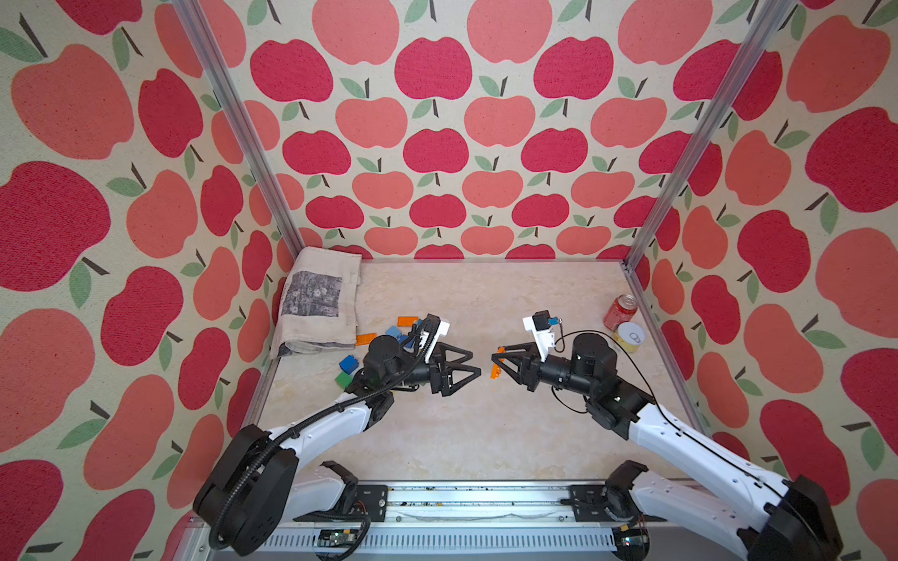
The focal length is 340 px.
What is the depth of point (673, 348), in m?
1.047
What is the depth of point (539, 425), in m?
0.864
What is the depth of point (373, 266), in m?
1.234
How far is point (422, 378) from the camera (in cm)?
68.7
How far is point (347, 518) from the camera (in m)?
0.732
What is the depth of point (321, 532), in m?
0.730
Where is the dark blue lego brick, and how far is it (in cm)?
(348, 365), 95.2 cm
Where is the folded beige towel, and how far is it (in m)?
(317, 312), 1.021 m
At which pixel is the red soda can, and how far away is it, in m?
(623, 309), 0.971 m
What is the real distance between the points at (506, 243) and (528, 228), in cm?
9.2
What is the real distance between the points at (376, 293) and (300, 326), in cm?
26.7
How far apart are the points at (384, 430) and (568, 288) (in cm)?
73.6
